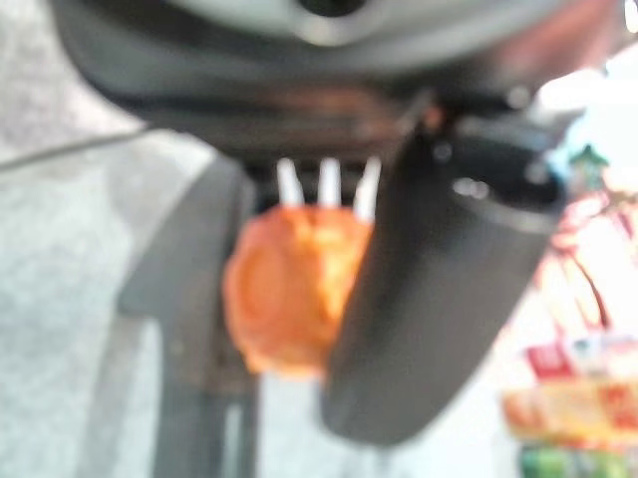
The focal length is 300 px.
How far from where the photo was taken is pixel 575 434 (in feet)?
1.028

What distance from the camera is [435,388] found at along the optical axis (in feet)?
0.212

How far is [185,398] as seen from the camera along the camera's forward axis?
15.7 cm

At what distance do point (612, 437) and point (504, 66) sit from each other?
41.8 cm

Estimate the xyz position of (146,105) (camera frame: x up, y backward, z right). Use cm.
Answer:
(2.3, -4.8, -3.0)

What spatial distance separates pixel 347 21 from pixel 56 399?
177 millimetres

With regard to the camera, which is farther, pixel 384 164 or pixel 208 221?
pixel 208 221

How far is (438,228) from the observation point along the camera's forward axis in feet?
0.147

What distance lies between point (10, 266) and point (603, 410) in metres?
0.477

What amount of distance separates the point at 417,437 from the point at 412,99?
0.083m

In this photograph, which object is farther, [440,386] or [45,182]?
[45,182]

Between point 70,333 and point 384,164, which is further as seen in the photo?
point 70,333

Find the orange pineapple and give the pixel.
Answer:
(290, 293)

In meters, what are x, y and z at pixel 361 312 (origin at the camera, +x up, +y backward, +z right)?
(-0.013, -0.065, 0.006)

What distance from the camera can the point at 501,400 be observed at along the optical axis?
366 mm

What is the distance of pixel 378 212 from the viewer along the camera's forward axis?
57mm

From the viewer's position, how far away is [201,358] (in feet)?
0.551

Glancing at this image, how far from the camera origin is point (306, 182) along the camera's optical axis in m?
0.124
